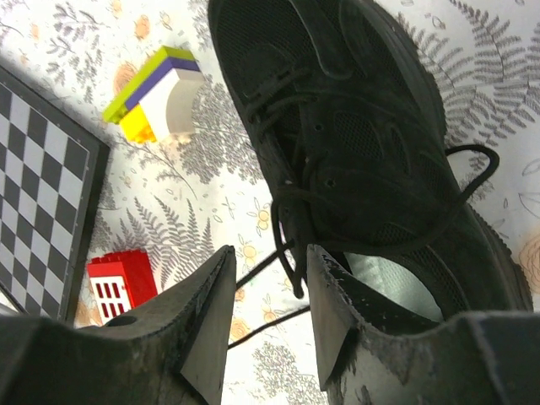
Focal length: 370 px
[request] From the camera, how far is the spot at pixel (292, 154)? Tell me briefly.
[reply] Looks like 18.1 cm.
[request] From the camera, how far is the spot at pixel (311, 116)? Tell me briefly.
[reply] Looks like 17.5 cm.
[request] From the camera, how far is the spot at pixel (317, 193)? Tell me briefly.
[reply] Looks like 15.8 cm.
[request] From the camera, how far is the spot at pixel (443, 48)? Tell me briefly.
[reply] Looks like 21.4 cm.
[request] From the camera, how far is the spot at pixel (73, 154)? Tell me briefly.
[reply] Looks like 38.0 cm.
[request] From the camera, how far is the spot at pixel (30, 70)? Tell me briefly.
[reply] Looks like 42.5 cm.
